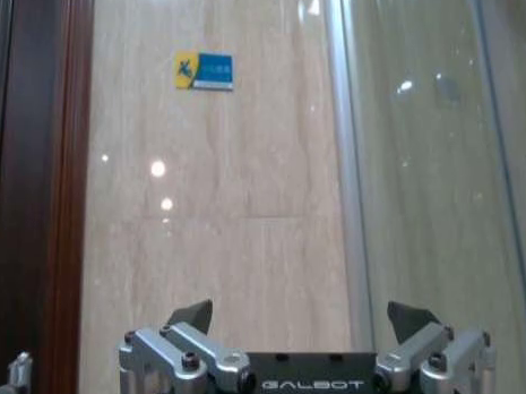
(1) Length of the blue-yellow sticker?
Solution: Somewhere around 11.5 centimetres.
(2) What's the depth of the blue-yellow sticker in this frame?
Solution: I'd estimate 74.9 centimetres.
